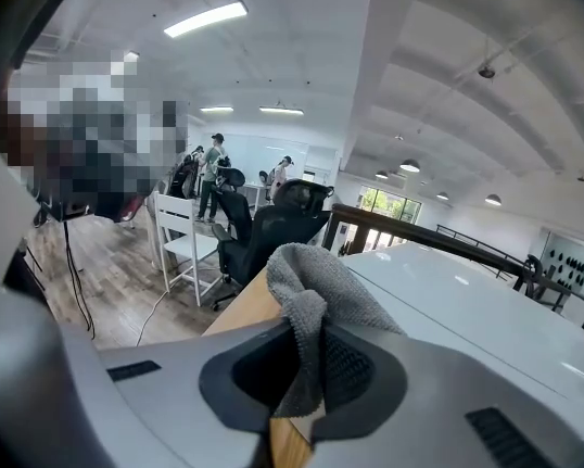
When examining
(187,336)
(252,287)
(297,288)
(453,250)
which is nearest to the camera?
(297,288)

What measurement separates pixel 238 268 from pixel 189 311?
626mm

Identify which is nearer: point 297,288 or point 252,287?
point 297,288

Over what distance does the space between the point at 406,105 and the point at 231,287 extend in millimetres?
4841

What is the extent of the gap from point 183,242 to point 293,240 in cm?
99.9

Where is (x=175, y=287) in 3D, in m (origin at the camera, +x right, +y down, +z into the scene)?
(-1.121, 0.497, 1.377)

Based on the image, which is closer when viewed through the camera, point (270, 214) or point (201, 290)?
point (270, 214)

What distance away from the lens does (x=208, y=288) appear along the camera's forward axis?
4.470 ft

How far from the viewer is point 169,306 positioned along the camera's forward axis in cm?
114.8

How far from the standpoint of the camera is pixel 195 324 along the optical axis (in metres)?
1.07

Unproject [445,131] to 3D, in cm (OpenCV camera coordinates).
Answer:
(379.3, -264.0, 271.4)

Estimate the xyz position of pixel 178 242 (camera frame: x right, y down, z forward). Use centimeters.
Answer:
(-98.0, 7.1, 129.1)

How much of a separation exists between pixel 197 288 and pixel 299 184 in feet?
3.61

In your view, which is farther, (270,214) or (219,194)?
(219,194)

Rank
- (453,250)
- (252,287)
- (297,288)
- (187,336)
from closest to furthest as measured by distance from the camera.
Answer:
(297,288) < (252,287) < (453,250) < (187,336)

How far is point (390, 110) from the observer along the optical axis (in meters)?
3.05

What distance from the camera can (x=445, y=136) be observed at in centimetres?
284.6

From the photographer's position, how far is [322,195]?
0.86 meters

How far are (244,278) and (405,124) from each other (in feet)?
16.61

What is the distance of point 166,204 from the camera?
3.361ft

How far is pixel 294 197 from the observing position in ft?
2.61

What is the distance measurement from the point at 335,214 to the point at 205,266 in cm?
166.4

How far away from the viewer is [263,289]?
0.47m
